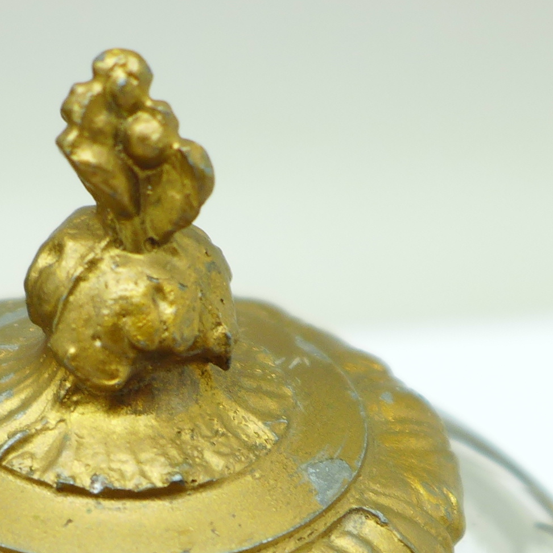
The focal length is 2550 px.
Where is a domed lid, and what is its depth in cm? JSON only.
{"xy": [122, 479], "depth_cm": 16.9}
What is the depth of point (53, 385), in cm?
17.2
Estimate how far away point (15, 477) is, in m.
0.17
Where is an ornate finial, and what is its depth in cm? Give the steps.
Location: (131, 239)
Opposite edges: (120, 49), (134, 382)
Apparent size = sqrt((134 - 120)^2 + (382 - 49)^2) = 333 px
Actual size: about 2.2 cm
Distance from the camera = focal length * actual size / apparent size = 2550 * 2.2 / 333 = 16.8 cm
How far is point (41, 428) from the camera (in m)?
0.17
